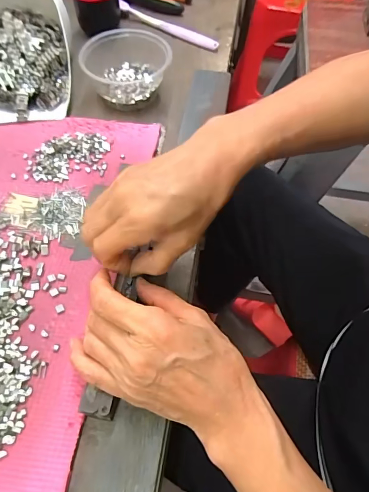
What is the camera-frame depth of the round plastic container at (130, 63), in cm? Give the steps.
Opposite edges: (78, 62), (171, 62)
Physical span parallel to the image plane: about 11.7 cm
Span in the image = 171 - 78 = 93 px
Focal length: about 370 px
Distance = focal length * physical span / span in the image = 370 * 11.7 / 93 = 46.5 cm
